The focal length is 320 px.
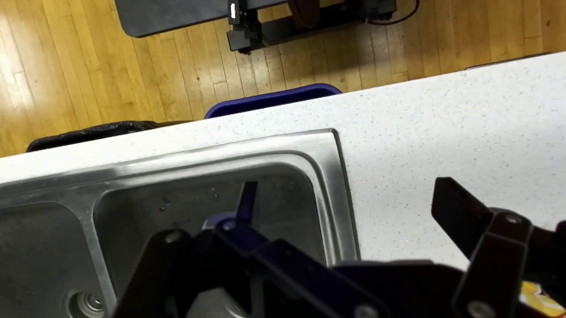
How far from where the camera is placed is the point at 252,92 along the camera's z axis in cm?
120.0

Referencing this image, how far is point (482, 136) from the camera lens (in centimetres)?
42.4

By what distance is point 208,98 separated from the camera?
1220 millimetres

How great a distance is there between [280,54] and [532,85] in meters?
0.873

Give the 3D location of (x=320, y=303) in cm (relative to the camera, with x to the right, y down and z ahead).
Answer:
(0.8, 3.2, 7.2)

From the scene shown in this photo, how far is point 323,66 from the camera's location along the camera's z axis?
1160 millimetres

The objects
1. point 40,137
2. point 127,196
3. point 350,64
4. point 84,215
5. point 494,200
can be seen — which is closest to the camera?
point 494,200

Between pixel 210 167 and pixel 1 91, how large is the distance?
4.472ft

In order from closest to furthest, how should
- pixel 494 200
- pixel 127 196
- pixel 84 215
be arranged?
pixel 494 200 < pixel 84 215 < pixel 127 196

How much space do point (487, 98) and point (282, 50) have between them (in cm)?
85.2

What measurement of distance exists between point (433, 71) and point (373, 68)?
20.6 centimetres

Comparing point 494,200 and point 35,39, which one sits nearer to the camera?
point 494,200

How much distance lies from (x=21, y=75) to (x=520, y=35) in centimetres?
183.3

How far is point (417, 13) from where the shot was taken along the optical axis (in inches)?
43.07

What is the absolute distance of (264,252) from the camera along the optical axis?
0.306ft

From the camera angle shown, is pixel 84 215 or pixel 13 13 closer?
pixel 84 215

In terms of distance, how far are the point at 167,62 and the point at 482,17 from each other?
1.105 meters

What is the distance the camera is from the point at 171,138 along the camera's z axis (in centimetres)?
45.5

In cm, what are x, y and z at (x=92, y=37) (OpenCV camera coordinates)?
(-72.5, -46.1, 122.2)

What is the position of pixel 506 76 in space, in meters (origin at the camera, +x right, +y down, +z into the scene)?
(0.280, -0.106, 0.411)

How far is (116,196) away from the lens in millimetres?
547

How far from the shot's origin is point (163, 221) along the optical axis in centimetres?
62.3

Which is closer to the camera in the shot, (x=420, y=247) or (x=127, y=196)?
(x=420, y=247)
